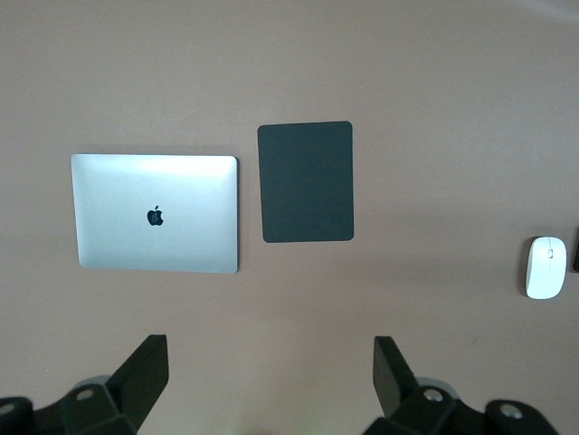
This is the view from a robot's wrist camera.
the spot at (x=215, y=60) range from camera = 23.5 in
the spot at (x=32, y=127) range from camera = 24.8 in
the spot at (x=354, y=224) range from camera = 24.7 in
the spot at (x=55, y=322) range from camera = 27.0 in
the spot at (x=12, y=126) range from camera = 24.9 in
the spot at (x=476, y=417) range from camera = 4.0 in
